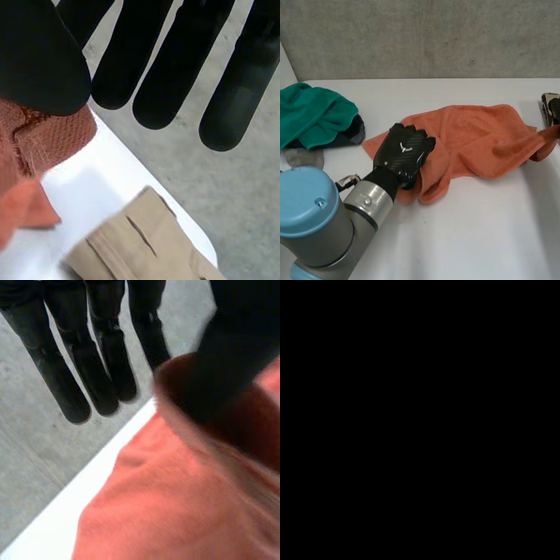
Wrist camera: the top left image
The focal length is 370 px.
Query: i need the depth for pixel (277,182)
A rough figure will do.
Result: The camera is 0.69 m from pixel (277,182).
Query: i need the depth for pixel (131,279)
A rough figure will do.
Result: The camera is 0.29 m from pixel (131,279).
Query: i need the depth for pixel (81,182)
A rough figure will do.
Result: The camera is 0.47 m from pixel (81,182).
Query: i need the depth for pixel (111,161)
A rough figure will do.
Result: The camera is 0.60 m from pixel (111,161).
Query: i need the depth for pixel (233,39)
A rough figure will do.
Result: The camera is 0.63 m from pixel (233,39).
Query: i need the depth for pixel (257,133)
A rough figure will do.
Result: The camera is 0.67 m from pixel (257,133).
